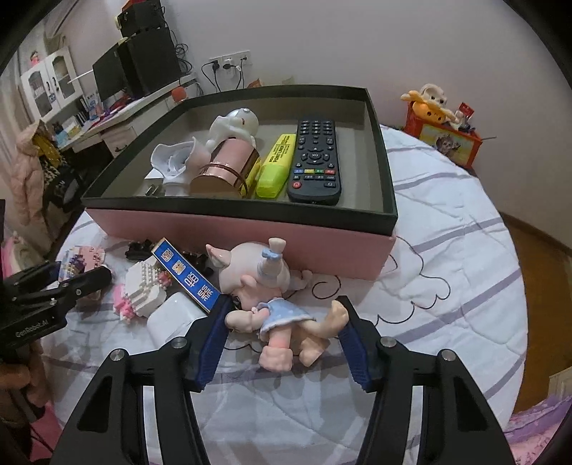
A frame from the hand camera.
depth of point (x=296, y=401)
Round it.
0.10 m.

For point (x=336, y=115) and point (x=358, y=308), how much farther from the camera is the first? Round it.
0.12 m.

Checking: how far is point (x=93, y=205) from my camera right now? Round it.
0.15 m.

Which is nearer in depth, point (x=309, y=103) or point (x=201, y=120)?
Point (x=309, y=103).

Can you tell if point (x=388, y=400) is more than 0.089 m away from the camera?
No.

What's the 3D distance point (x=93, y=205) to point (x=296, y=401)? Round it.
0.23 m.

